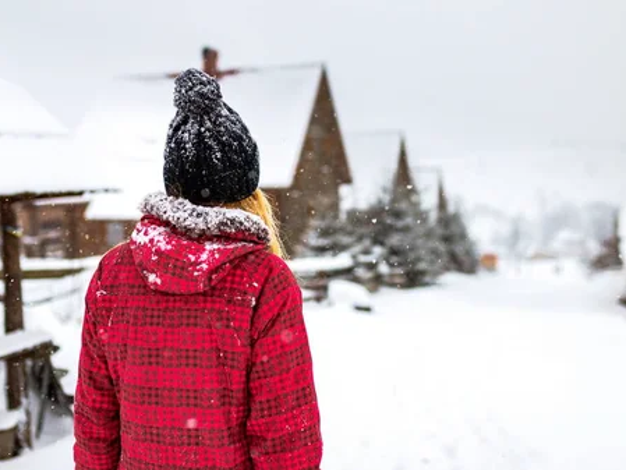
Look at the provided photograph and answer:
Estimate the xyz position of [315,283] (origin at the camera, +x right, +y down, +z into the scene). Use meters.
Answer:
(0.07, 1.37, 14.60)

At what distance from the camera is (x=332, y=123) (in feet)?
71.5

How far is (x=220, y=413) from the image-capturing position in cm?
149

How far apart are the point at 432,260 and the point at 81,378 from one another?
21.1m

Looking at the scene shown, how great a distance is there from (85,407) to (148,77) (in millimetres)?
20833

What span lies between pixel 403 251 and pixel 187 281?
18999 millimetres

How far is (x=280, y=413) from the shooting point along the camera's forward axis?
1.49m

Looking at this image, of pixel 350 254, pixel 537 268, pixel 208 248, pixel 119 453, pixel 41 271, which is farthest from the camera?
pixel 537 268

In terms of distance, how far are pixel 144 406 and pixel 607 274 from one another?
104 ft

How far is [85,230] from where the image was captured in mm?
20659

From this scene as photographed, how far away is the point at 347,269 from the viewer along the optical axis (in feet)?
57.3

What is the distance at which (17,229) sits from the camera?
6.51 meters

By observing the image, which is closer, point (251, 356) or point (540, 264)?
point (251, 356)

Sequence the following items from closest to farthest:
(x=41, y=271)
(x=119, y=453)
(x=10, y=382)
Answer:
(x=119, y=453) < (x=10, y=382) < (x=41, y=271)

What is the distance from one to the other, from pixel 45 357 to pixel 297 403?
6428 mm

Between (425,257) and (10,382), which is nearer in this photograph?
(10,382)

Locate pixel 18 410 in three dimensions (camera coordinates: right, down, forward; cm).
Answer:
(-342, 204, 585)

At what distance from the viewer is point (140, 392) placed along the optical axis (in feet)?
5.00

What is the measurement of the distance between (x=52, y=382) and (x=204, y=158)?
260 inches

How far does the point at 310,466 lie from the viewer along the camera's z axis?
153 centimetres

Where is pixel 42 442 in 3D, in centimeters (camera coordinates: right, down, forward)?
(-328, 252, 613)

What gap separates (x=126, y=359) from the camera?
1.55m

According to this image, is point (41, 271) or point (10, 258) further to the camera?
point (41, 271)
